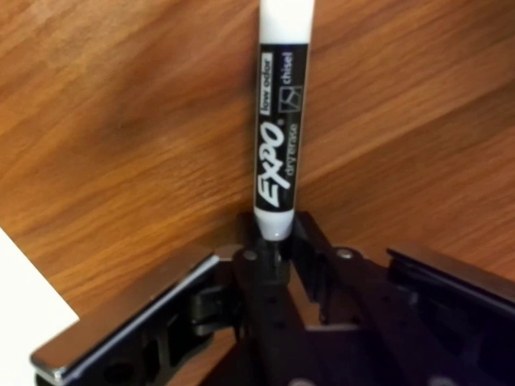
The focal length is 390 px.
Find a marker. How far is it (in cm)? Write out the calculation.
Pixel: (273, 133)
Edge pixels: (256, 119), (301, 120)
Size in the image = √((301 − 256)² + (120 − 119)²) = 45 px
Real size ≈ 1.6 cm
Depth = focal length × real size / size in the image = 390 × 1.6 / 45 = 13.9 cm
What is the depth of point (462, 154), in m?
0.17
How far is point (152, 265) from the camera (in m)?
0.19
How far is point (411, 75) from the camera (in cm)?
15.7
